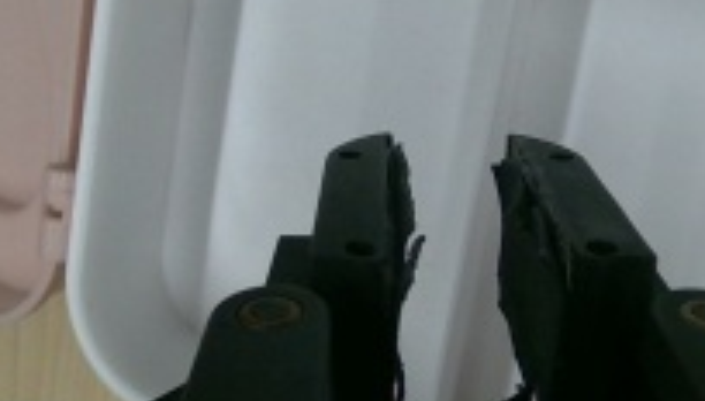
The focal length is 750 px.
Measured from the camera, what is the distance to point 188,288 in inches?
7.00

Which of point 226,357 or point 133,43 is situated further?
point 133,43

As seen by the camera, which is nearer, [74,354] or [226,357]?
[226,357]

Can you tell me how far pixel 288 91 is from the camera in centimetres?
17.0

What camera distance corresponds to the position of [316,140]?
0.171m

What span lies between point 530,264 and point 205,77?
108 millimetres

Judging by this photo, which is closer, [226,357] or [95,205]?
[226,357]

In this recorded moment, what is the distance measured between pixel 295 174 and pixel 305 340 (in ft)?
0.341

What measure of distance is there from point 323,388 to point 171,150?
11.8 cm

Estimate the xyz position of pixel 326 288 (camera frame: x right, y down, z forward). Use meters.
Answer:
(-0.003, 0.009, 0.081)

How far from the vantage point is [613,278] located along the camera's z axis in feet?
0.235

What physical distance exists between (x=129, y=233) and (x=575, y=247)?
0.117 metres

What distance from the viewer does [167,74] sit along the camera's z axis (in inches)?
6.57

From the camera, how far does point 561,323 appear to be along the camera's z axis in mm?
74

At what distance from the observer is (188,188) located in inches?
6.90

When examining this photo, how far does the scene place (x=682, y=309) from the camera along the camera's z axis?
70 mm

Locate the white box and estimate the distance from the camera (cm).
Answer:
(129, 95), 15.7 cm

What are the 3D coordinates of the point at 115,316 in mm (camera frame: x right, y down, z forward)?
(-50, 24, 162)
